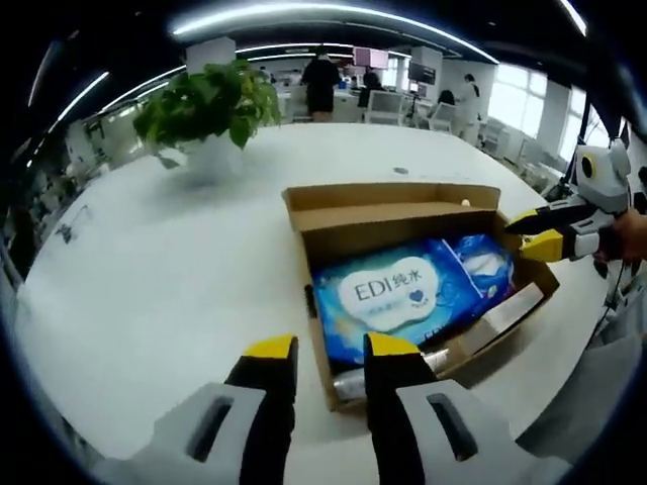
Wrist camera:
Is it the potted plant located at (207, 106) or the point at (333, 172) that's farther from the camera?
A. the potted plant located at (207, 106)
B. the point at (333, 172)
B
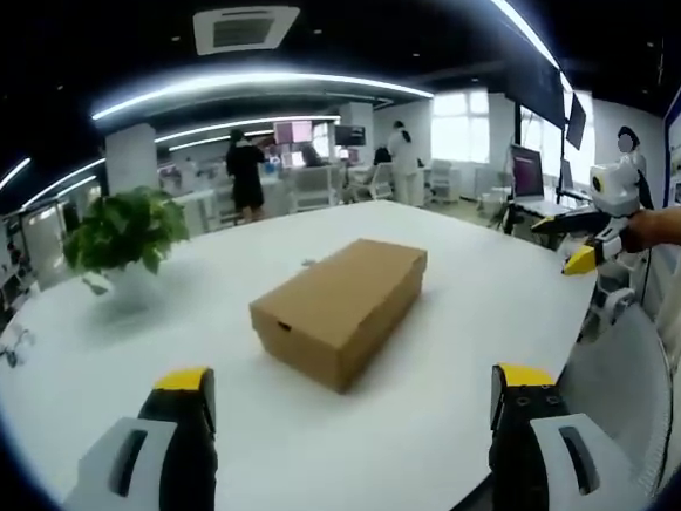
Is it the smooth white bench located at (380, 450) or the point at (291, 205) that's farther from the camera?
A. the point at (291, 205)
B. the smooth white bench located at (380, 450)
A
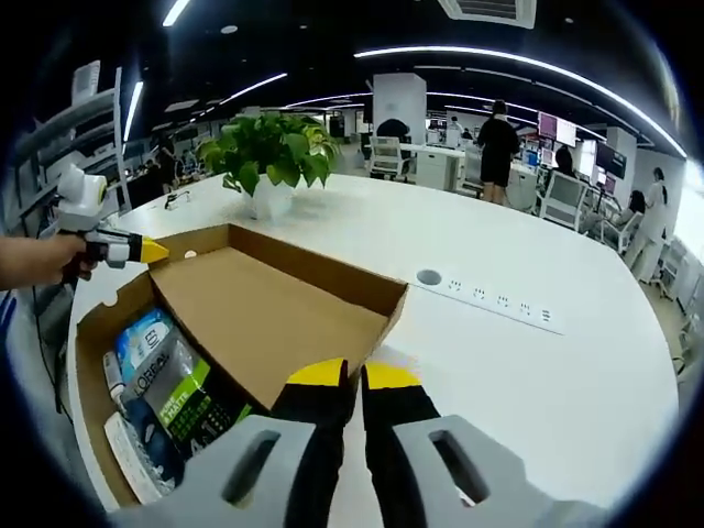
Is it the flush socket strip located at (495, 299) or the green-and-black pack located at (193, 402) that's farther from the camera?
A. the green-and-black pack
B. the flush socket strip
B
